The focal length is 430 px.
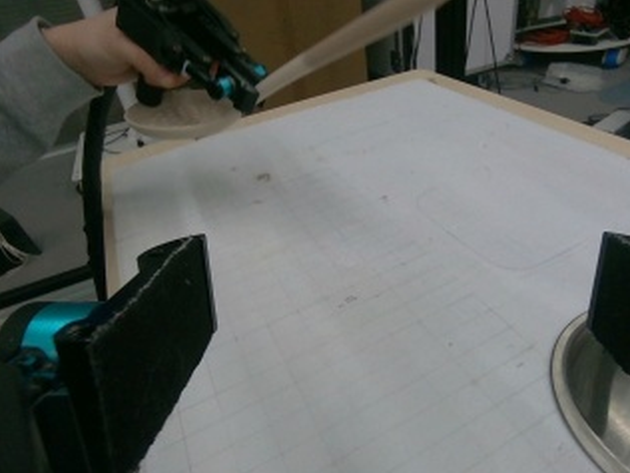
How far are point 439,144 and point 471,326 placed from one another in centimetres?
28.8

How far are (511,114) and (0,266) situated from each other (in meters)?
1.858

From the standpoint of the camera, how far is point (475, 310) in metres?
0.299

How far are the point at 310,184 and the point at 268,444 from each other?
0.972 ft

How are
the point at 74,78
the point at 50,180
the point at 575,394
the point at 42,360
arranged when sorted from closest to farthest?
the point at 42,360
the point at 575,394
the point at 74,78
the point at 50,180

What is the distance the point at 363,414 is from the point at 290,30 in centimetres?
194.9

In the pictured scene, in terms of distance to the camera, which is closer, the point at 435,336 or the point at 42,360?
the point at 42,360

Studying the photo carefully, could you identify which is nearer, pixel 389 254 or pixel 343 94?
pixel 389 254

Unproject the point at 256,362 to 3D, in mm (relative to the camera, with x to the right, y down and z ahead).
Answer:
(-39, 85, 299)

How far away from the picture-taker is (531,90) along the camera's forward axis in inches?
99.67

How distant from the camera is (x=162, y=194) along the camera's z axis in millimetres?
525

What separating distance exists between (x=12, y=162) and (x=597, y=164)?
556mm

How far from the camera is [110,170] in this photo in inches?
23.99

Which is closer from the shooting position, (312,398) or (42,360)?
(42,360)

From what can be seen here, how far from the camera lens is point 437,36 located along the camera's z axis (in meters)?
1.486

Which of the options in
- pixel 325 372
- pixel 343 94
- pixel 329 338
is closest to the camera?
pixel 325 372

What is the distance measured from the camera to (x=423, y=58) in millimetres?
1679

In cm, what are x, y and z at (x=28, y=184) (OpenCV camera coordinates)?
(-150.9, -27.5, 243.6)

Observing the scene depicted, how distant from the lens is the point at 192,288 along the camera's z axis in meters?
0.087

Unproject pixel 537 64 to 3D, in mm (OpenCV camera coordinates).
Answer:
(1541, -1190, 2863)

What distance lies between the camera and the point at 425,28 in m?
1.573

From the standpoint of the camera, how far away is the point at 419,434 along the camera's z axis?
0.774 ft

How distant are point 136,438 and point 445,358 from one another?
0.238 metres
